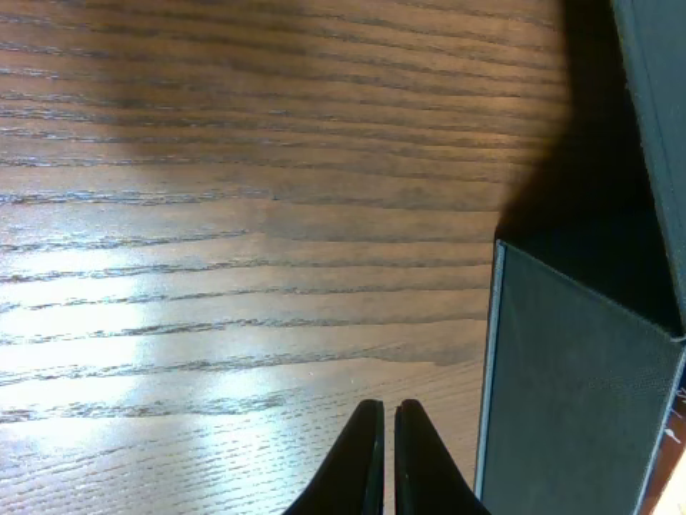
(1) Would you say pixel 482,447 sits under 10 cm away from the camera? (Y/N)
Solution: N.
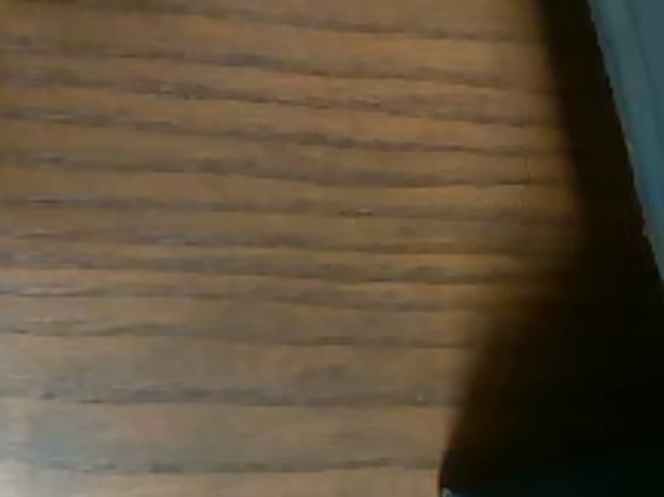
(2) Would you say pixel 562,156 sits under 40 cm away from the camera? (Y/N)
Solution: Y.
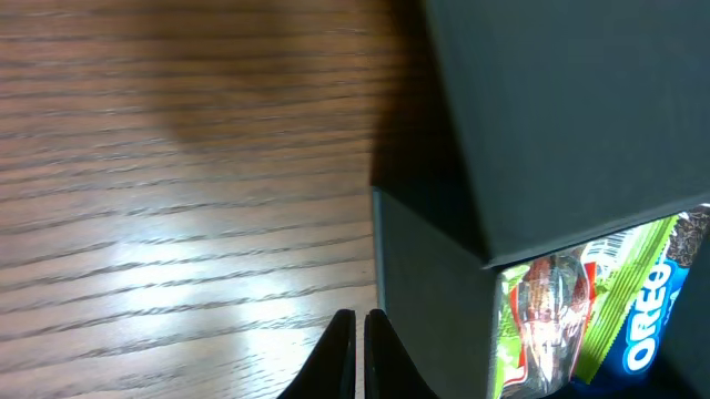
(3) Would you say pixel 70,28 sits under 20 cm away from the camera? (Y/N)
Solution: Y.
